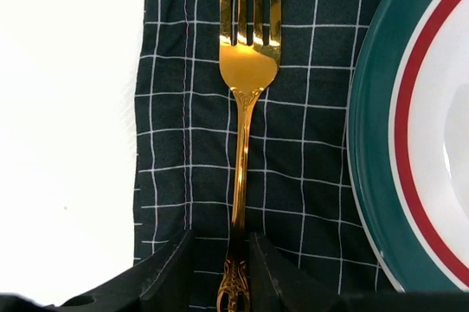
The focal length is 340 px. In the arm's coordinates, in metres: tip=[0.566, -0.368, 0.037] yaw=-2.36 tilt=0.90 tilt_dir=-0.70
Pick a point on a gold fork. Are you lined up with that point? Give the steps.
Gold fork: pixel (247, 66)
Going straight down, the gripper lands at: (221, 239)
Gap right in the picture ≈ 0.012 m
Gap up in the picture ≈ 0.071 m
Picture right, in the arm's axes = (cos(yaw), sin(yaw)) = (cos(-2.36), sin(-2.36)) = (-0.710, -0.704)
Picture up, in the arm's axes = (-sin(yaw), cos(yaw)) = (0.704, -0.710)
Move = gap right × picture right + gap up × picture up = 0.012 × (-0.710, -0.704) + 0.071 × (0.704, -0.710) = (0.041, -0.059) m
Goal = tip + move = (0.566, -0.368) + (0.041, -0.059) = (0.607, -0.427) m
Length of the move = √(0.041² + (-0.059)²) = 0.072 m
Lined up (within 0.02 m)? 0.072 ≥ 0.02, so no
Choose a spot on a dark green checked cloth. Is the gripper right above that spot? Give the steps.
Dark green checked cloth: pixel (186, 143)
Going straight down, the gripper lands at: (221, 239)
Gap right in the picture ≈ -0.014 m
Gap up in the picture ≈ 0.041 m
Picture right, in the arm's axes = (cos(yaw), sin(yaw)) = (cos(-2.36), sin(-2.36)) = (-0.710, -0.704)
Picture up, in the arm's axes = (-sin(yaw), cos(yaw)) = (0.704, -0.710)
Move = gap right × picture right + gap up × picture up = -0.014 × (-0.710, -0.704) + 0.041 × (0.704, -0.710) = (0.039, -0.019) m
Goal = tip + move = (0.566, -0.368) + (0.039, -0.019) = (0.605, -0.387) m
Length of the move = √(0.039² + (-0.019)²) = 0.043 m
Lined up (within 0.02 m)? 0.043 ≥ 0.02, so no
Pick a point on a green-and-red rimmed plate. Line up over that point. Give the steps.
Green-and-red rimmed plate: pixel (376, 143)
Going straight down, the gripper lands at: (221, 239)
Gap right in the picture ≈ 0.059 m
Gap up in the picture ≈ 0.037 m
Picture right, in the arm's axes = (cos(yaw), sin(yaw)) = (cos(-2.36), sin(-2.36)) = (-0.710, -0.704)
Picture up, in the arm's axes = (-sin(yaw), cos(yaw)) = (0.704, -0.710)
Move = gap right × picture right + gap up × picture up = 0.059 × (-0.710, -0.704) + 0.037 × (0.704, -0.710) = (-0.016, -0.068) m
Goal = tip + move = (0.566, -0.368) + (-0.016, -0.068) = (0.550, -0.436) m
Length of the move = √((-0.016)² + (-0.068)²) = 0.070 m
Lined up before moving (within 0.02 m)? 0.070 ≥ 0.02, so no
